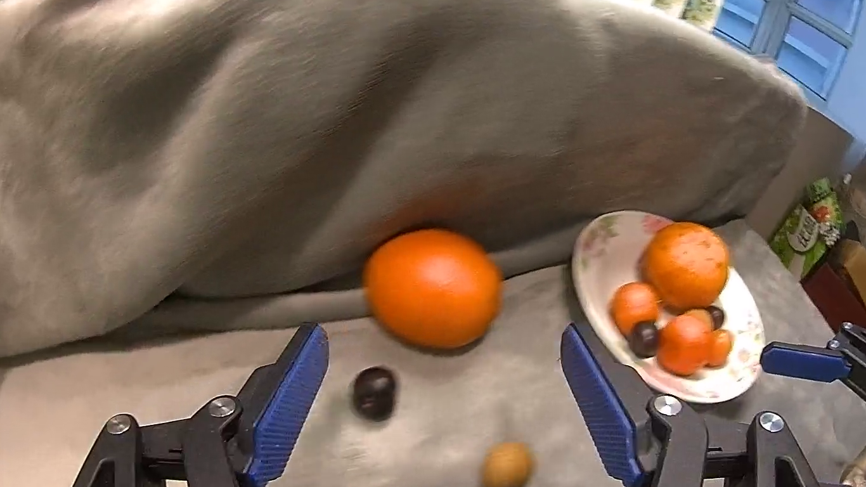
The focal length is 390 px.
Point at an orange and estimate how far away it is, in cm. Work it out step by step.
Position in the image: (433, 285)
Endpoints: (364, 284), (500, 293)
Span in the image = √((500 - 364)² + (293 - 284)²) = 136 px
Real span ≈ 7.3 cm
Depth = focal length × real span / span in the image = 390 × 7.3 / 136 = 20.9 cm
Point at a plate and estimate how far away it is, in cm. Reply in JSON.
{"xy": [609, 245], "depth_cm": 28.7}
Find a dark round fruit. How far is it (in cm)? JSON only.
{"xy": [373, 391], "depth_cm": 17.5}
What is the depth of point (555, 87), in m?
0.17
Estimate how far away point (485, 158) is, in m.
0.18
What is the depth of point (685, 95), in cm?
22.0
